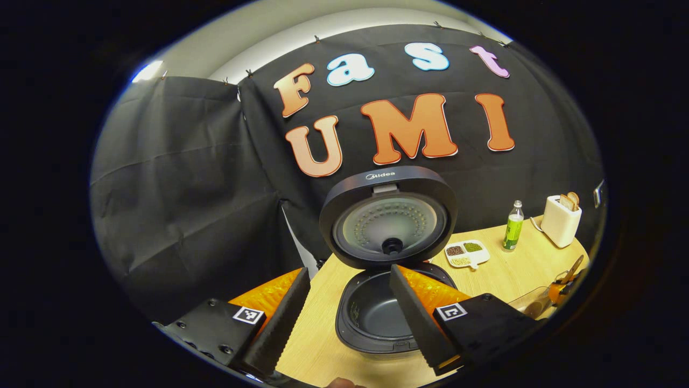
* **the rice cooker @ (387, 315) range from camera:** 30 centimeters.
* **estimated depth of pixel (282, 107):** 83 centimeters.
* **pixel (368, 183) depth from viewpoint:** 22 centimeters.
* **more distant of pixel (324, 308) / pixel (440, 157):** Pixel (440, 157).
